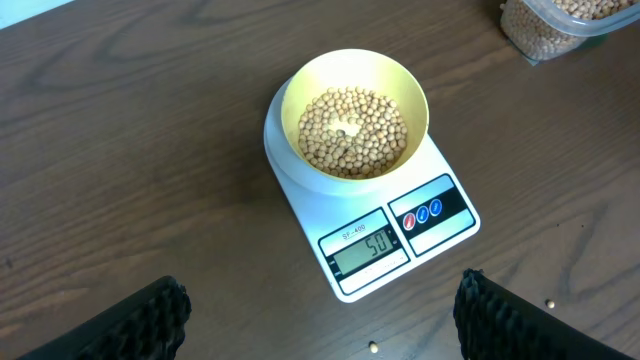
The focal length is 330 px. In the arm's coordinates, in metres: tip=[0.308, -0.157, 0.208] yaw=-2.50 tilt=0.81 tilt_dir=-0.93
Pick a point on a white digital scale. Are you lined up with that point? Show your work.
White digital scale: at (381, 228)
Spot straight below the gripper: (320, 298)
Error right in the picture ≈ 0.055 m
Error up in the picture ≈ 0.060 m
Picture right, in the arm's axes = (cos(yaw), sin(yaw)) = (cos(-2.50), sin(-2.50)) = (-0.801, -0.598)
Picture up, in the arm's axes = (-sin(yaw), cos(yaw)) = (0.598, -0.801)
Move = error right · picture right + error up · picture up = 0.055 · (-0.801, -0.598) + 0.060 · (0.598, -0.801) = (-0.008, -0.081) m
New position = tip + move = (0.308, -0.157) + (-0.008, -0.081) = (0.300, -0.238) m
Length of the move = √((-0.008)² + (-0.081)²) = 0.081 m
Lined up (within 0.02 m)? 0.081 ≥ 0.02, so no
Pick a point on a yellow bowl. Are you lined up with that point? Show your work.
Yellow bowl: at (354, 68)
Spot straight below the gripper: (320, 298)
Error right in the picture ≈ 0.028 m
Error up in the picture ≈ 0.195 m
Picture right, in the arm's axes = (cos(yaw), sin(yaw)) = (cos(-2.50), sin(-2.50)) = (-0.801, -0.598)
Picture up, in the arm's axes = (-sin(yaw), cos(yaw)) = (0.598, -0.801)
Move = error right · picture right + error up · picture up = 0.028 · (-0.801, -0.598) + 0.195 · (0.598, -0.801) = (0.094, -0.173) m
New position = tip + move = (0.308, -0.157) + (0.094, -0.173) = (0.402, -0.330) m
Length of the move = √(0.094² + (-0.173)²) = 0.197 m
Lined up (within 0.02 m)? 0.197 ≥ 0.02, so no
